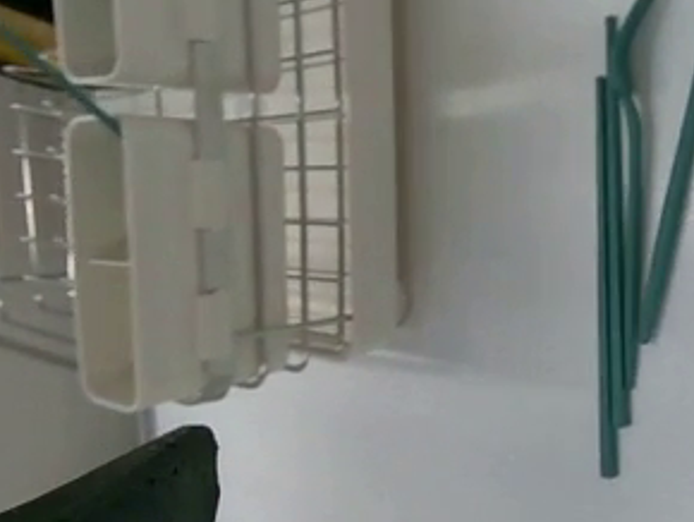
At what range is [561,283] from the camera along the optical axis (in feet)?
1.480

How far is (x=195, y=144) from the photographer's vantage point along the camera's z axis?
436 millimetres

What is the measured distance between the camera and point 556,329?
0.456m

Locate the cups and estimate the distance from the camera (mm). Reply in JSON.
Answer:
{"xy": [163, 75], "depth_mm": 423}

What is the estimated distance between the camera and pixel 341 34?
496 mm

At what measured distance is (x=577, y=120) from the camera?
0.436m

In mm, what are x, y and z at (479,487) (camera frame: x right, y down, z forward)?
(73, 125, 509)

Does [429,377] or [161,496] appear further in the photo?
[429,377]

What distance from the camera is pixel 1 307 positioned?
0.787m

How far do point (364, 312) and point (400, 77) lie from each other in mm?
134

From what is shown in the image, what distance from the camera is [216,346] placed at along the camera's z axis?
0.442 metres

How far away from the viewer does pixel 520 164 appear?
46.9 cm

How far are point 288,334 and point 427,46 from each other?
0.172 meters

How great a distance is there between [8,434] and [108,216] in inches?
18.97

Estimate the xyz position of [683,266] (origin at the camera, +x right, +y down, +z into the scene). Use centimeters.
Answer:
(14.6, 0.2, 39.3)

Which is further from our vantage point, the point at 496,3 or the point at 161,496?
the point at 496,3

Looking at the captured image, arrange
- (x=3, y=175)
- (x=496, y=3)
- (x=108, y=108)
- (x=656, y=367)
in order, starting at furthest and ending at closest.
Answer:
(x=3, y=175)
(x=496, y=3)
(x=108, y=108)
(x=656, y=367)

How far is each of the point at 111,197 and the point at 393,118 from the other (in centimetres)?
17.1
